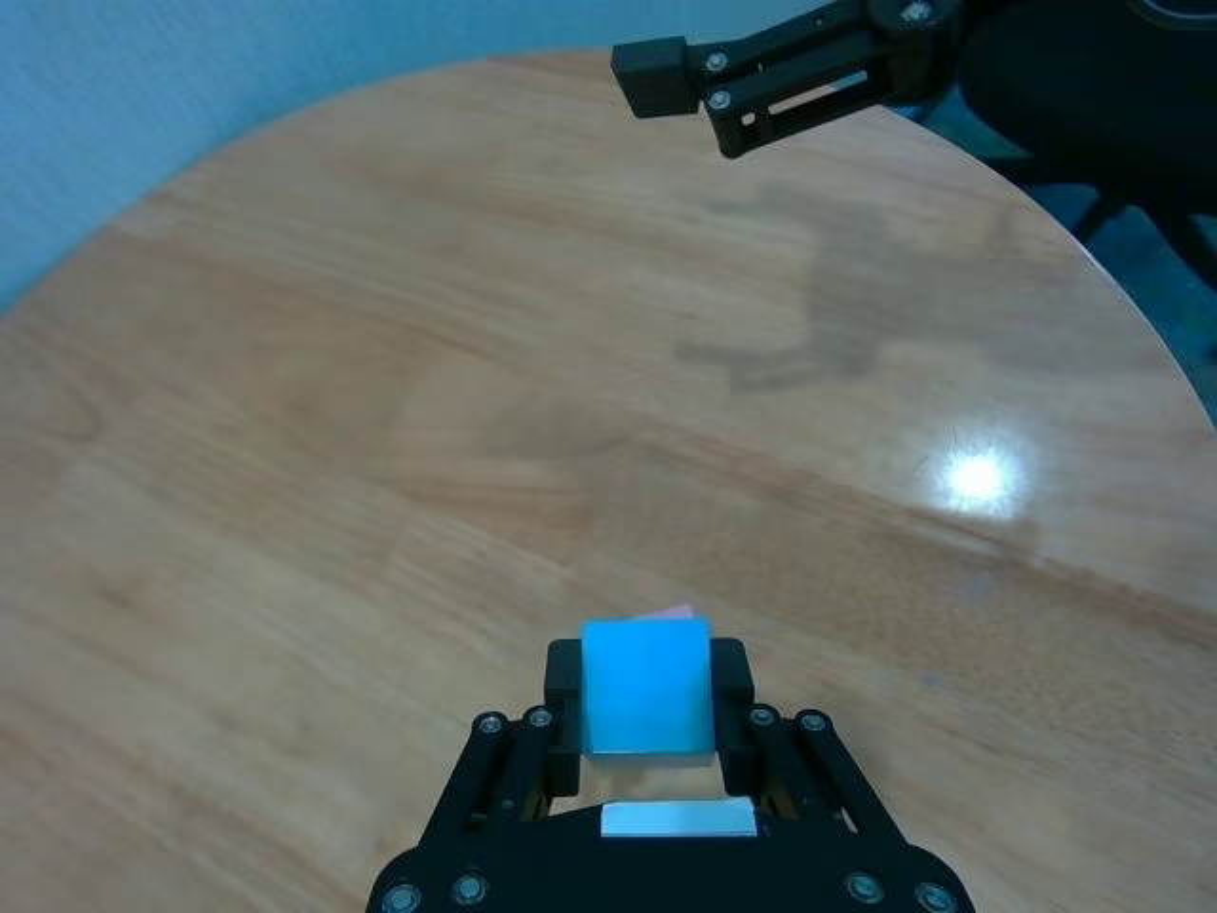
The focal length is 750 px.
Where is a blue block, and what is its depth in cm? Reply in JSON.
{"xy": [649, 699], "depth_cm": 16.0}
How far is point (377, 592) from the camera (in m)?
0.301
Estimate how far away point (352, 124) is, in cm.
44.3
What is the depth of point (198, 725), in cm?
28.4
